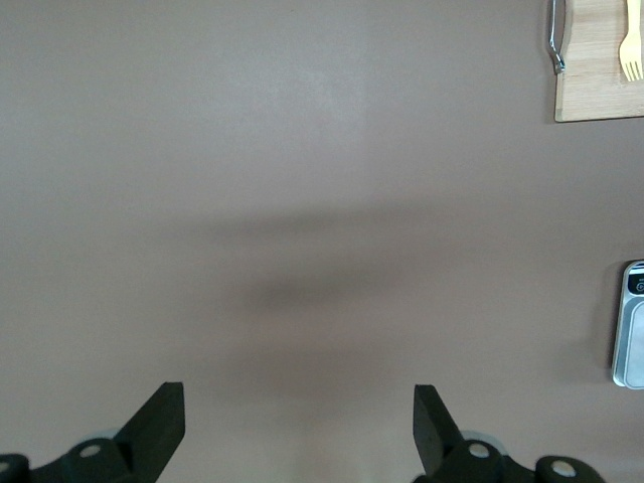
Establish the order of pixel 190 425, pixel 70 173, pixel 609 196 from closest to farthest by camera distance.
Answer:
1. pixel 70 173
2. pixel 609 196
3. pixel 190 425

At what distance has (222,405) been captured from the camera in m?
0.602

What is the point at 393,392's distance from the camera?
608 mm

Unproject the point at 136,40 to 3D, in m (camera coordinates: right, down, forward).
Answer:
(-0.229, -0.249, 0.469)

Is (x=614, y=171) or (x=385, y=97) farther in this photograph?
(x=614, y=171)

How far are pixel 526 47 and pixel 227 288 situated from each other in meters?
0.505

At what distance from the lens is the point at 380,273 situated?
1.826 feet

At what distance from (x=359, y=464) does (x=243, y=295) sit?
349 millimetres

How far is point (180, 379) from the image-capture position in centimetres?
58.8

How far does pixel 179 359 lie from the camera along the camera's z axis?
0.580 m

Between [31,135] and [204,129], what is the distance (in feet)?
0.721

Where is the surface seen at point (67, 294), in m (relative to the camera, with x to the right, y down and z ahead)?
(-0.364, 0.069, 0.548)

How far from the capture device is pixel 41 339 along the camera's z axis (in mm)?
564

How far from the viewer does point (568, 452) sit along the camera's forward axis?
0.649m

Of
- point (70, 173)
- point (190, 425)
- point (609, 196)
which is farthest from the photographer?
point (190, 425)

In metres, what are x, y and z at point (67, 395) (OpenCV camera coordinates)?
(-0.392, 0.229, 0.589)

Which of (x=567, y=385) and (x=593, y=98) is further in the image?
(x=567, y=385)

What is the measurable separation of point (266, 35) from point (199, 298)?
35.8 cm

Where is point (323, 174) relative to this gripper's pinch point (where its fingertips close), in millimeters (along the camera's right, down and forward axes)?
(8, -157, 355)

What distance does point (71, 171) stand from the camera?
0.505m

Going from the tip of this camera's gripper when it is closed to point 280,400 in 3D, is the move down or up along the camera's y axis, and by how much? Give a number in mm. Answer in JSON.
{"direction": "down", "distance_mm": 179}

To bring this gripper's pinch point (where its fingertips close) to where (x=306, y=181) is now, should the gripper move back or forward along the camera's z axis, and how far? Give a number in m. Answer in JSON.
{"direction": "forward", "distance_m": 0.356}

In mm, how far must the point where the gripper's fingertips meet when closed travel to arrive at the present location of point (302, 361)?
439

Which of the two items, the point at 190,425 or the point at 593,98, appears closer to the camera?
the point at 593,98

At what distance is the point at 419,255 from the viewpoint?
0.552m

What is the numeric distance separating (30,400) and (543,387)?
79.7cm

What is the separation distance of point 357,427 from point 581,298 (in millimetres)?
395
